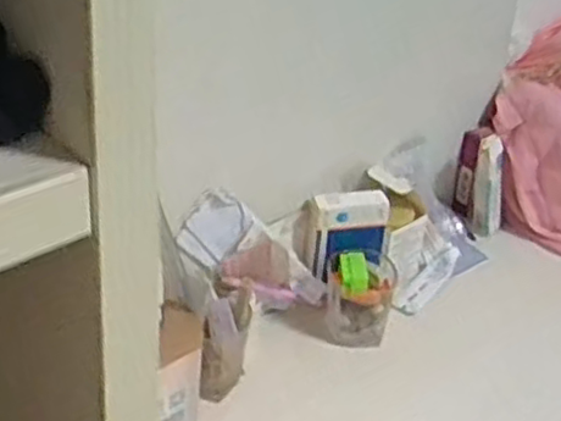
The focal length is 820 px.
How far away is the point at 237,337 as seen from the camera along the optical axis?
0.666 metres

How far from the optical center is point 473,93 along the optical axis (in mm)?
933

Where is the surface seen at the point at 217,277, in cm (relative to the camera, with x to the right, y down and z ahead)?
(-5.3, 5.6, 69.9)

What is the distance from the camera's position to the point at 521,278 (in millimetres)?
928

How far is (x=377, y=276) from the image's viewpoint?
2.489 ft

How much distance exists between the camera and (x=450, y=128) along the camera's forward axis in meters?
0.912

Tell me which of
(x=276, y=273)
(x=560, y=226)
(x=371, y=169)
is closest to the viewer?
(x=276, y=273)

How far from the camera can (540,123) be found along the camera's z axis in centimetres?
90.9

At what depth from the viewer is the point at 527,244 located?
92.8cm

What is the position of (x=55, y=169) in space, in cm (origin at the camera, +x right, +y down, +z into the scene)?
(-5.0, -0.9, 18.2)

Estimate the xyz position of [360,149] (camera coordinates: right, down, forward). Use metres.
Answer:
(0.078, -0.060, 0.795)

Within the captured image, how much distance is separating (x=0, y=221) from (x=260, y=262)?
1.816 ft

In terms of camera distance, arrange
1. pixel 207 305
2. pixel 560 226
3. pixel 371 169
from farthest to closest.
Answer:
1. pixel 560 226
2. pixel 371 169
3. pixel 207 305

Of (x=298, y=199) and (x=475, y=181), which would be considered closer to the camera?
(x=298, y=199)

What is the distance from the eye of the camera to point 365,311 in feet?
2.445

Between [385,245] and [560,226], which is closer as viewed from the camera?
[385,245]

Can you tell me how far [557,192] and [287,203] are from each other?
34.1 cm

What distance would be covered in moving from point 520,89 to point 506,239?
17.4 centimetres

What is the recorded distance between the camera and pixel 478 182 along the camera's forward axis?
91.5 centimetres

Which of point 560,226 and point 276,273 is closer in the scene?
point 276,273

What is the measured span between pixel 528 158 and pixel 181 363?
486 millimetres

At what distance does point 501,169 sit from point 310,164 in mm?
258

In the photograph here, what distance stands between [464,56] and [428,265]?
24.3 centimetres
